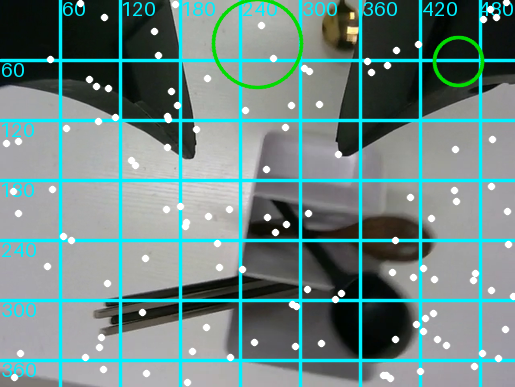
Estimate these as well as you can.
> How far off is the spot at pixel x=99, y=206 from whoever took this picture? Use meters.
0.323
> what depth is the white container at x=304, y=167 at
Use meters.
0.307
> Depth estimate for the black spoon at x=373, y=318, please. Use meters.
0.184
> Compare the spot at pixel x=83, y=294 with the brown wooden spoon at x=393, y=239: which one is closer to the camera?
brown wooden spoon at x=393, y=239
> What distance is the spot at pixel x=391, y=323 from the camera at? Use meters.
0.176
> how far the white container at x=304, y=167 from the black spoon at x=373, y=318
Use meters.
0.158
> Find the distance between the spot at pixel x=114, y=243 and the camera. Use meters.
0.326
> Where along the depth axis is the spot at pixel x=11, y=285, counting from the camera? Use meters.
0.337
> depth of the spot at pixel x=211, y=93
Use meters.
0.305
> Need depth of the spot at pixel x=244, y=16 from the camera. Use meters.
0.296
